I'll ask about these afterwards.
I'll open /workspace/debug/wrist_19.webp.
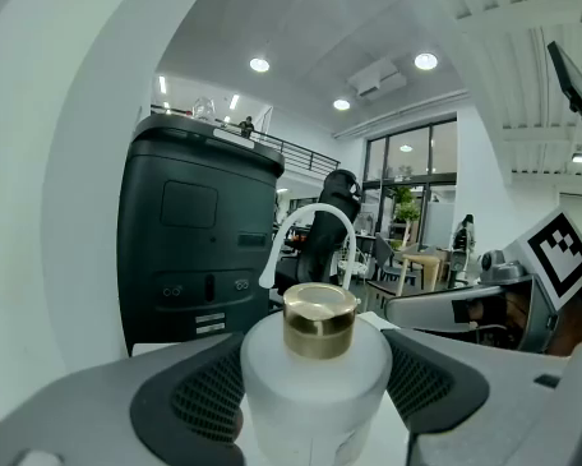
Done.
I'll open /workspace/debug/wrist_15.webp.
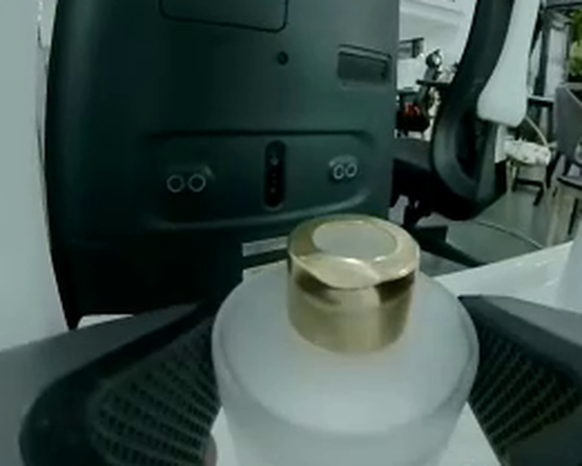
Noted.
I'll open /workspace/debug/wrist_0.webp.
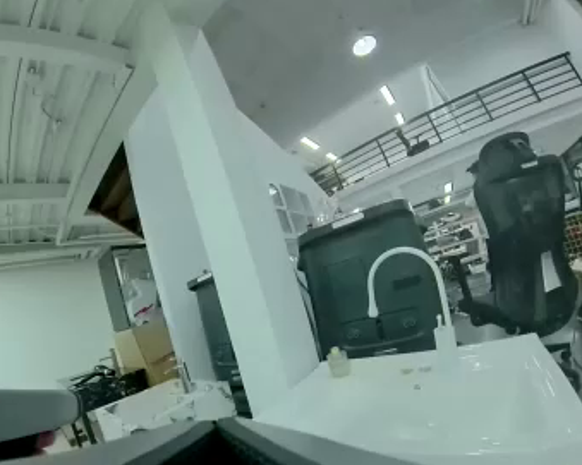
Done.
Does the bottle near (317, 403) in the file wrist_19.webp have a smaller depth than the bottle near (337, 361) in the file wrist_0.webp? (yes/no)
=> yes
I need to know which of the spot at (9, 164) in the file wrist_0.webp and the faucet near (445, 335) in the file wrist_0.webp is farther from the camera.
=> the spot at (9, 164) in the file wrist_0.webp
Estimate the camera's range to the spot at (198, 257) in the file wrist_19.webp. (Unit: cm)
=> 56.0cm
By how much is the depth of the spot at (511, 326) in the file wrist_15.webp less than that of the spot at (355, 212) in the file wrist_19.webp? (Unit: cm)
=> 115.3cm
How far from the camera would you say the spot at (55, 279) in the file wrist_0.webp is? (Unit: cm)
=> 264.8cm
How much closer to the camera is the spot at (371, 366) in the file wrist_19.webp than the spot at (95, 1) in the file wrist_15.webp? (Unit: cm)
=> 23.3cm
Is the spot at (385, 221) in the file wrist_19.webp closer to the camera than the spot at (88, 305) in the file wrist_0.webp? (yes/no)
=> no
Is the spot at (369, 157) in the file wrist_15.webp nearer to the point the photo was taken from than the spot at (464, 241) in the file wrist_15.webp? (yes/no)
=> yes
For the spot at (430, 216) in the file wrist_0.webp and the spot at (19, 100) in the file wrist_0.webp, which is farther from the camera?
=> the spot at (430, 216) in the file wrist_0.webp
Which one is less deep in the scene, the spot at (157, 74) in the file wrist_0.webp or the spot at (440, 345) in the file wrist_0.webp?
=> the spot at (440, 345) in the file wrist_0.webp
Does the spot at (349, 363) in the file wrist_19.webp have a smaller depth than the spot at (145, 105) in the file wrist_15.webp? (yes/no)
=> yes
